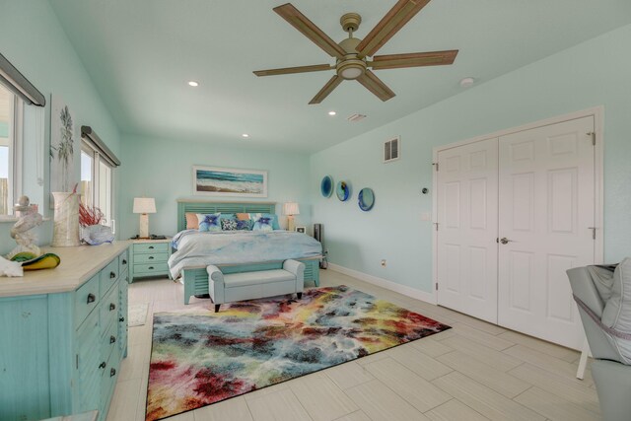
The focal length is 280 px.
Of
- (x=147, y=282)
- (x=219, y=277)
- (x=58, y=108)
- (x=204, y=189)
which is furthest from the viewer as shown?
(x=204, y=189)

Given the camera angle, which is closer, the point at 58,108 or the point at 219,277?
the point at 58,108

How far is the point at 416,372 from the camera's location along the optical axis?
213 cm

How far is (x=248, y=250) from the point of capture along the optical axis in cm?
391

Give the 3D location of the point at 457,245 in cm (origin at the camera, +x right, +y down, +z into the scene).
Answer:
(173, 43, 339)

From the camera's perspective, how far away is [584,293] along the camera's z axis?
63.4 inches

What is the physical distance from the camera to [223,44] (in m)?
2.40

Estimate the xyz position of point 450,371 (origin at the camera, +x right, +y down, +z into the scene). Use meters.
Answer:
(1.03, 1.23, 2.14)

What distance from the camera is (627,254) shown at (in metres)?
2.17

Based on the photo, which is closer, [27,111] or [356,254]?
[27,111]

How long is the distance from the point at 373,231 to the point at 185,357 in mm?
3304

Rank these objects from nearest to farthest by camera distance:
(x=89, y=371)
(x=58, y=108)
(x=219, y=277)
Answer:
(x=89, y=371)
(x=58, y=108)
(x=219, y=277)

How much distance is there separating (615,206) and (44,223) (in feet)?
13.8

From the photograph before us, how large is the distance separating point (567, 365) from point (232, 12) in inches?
147

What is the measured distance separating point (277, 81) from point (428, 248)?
281 cm

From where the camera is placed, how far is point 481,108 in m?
3.13

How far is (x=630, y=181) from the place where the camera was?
2168 millimetres

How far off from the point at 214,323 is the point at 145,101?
2880mm

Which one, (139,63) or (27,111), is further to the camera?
(139,63)

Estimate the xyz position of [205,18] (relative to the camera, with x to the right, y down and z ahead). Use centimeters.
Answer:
(-82, -143, 208)

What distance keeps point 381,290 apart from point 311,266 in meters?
1.14

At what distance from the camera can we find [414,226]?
3.97 metres

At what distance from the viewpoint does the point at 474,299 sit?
10.5 ft
